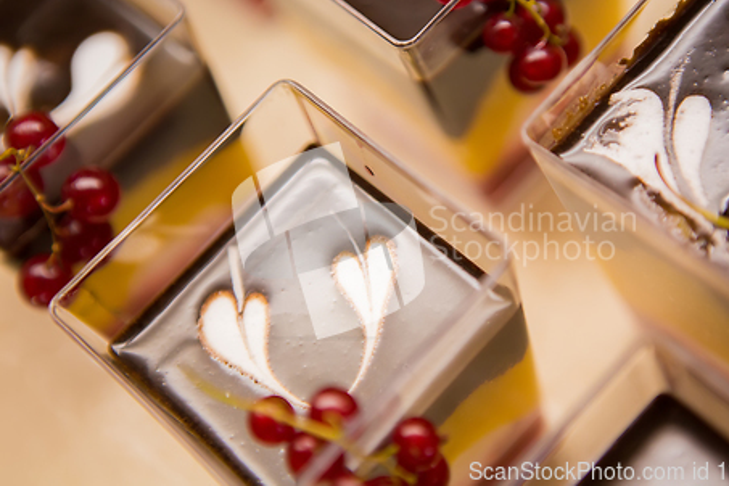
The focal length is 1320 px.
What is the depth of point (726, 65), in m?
0.193
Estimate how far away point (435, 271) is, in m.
0.198
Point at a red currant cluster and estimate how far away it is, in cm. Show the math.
Pixel: (330, 430)
Edge pixels: (248, 417), (448, 467)
Size in the image = sqrt((448 - 248)^2 + (467 - 417)^2) = 206 px
True size ≈ 2.8 cm
Depth = focal length * true size / size in the image = 1320 * 2.8 / 206 = 17.9 cm
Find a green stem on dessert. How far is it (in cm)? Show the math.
Pixel: (301, 425)
Edge pixels: (179, 367), (415, 477)
Size in the image = sqrt((415 - 179)^2 + (477 - 367)^2) = 260 px
True size ≈ 3.5 cm
Depth = focal length * true size / size in the image = 1320 * 3.5 / 260 = 17.8 cm
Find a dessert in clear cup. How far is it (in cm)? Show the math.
Pixel: (309, 311)
Edge pixels: (107, 248), (536, 388)
Size in the image = sqrt((536 - 107)^2 + (388 - 248)^2) = 451 px
True size ≈ 6.8 cm
Depth = focal length * true size / size in the image = 1320 * 6.8 / 451 = 19.9 cm
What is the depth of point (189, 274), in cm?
21.1
